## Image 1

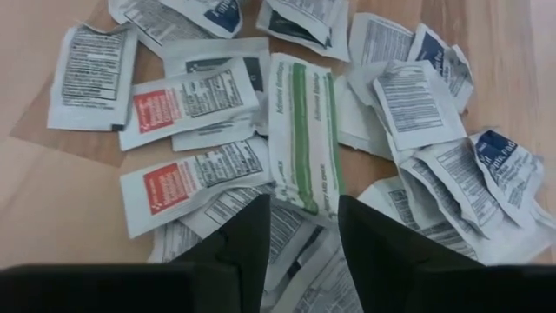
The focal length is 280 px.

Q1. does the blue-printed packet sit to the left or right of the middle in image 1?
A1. right

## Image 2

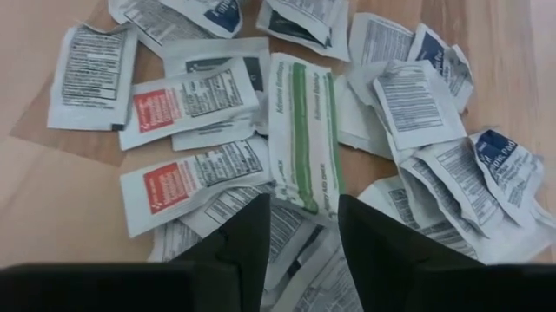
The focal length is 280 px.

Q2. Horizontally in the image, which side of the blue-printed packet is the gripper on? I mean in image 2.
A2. left

